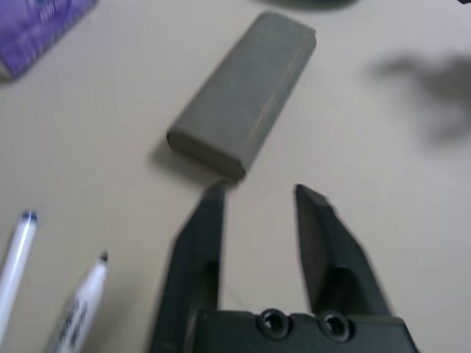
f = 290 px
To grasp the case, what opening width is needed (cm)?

5.7

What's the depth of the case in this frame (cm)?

20.6

